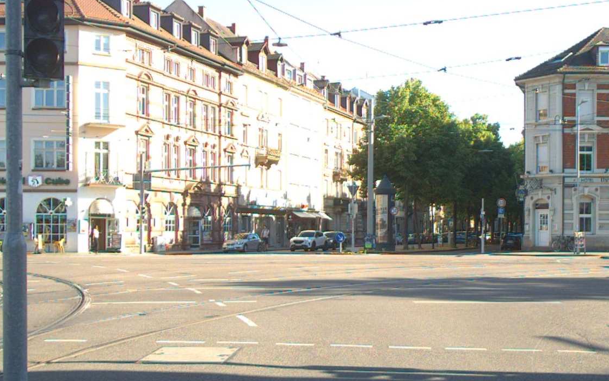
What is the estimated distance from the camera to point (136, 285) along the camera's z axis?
20.6 m

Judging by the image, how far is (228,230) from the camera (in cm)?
7584

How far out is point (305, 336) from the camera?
11.4 meters

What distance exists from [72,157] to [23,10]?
53818mm

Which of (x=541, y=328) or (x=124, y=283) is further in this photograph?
(x=124, y=283)

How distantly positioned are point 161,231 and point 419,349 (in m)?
55.6

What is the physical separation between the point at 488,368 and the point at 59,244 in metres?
52.2

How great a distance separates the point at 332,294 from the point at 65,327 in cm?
675

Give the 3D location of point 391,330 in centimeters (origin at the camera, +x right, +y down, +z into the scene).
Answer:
(121, 186, 1225)

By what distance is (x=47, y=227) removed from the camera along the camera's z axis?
59.0 meters

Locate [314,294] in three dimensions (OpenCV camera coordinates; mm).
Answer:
(214, 2038, 18166)

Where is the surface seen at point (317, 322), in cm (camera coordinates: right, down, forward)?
(20, 186, 1303)

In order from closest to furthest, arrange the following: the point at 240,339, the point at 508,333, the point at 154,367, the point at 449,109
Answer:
the point at 154,367, the point at 240,339, the point at 508,333, the point at 449,109

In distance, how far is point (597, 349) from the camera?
10.6 metres

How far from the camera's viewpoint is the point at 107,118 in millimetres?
59999

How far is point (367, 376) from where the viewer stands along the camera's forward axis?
8507 millimetres

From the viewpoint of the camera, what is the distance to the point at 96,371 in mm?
8709

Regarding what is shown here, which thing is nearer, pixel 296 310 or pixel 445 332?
pixel 445 332

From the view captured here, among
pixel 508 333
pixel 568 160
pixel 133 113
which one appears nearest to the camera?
pixel 508 333

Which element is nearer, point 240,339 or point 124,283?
point 240,339

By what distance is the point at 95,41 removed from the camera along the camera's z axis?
5933cm

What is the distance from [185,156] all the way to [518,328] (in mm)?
57834

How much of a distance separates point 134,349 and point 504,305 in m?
8.04
